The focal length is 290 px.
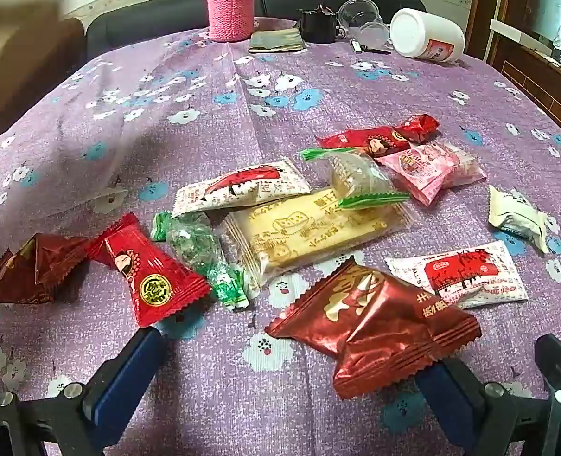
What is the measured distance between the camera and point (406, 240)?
0.463 feet

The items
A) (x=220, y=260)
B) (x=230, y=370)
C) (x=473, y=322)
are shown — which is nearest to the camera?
(x=473, y=322)

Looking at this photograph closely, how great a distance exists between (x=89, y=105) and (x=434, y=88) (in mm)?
420

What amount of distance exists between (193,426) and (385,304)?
8.4 centimetres

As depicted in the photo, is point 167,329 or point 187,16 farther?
point 187,16

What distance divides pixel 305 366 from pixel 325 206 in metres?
0.08

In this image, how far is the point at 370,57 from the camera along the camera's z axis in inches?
13.56

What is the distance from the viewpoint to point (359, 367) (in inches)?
3.02

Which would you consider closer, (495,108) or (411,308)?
(411,308)

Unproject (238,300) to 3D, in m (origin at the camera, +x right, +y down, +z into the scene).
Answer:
(-0.018, 0.030, 0.117)

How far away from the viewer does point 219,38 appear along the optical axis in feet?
1.32

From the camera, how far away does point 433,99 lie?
257 mm

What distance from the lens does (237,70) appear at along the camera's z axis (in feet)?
0.90

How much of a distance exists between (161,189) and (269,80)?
0.525ft

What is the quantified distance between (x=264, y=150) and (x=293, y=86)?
0.09 m

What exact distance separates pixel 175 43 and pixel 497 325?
1.921 feet

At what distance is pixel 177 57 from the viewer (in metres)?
0.36

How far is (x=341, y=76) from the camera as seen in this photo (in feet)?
0.93

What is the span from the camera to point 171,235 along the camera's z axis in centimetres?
12.9

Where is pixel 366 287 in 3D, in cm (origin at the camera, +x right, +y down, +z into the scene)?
(2.9, 1.9, 9.0)

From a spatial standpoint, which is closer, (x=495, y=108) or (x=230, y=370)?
(x=230, y=370)

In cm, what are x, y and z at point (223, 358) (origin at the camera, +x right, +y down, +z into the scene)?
(-2.3, 5.2, 10.5)

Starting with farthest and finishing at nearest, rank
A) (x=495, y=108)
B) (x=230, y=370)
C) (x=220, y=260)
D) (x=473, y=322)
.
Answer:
(x=495, y=108)
(x=220, y=260)
(x=230, y=370)
(x=473, y=322)
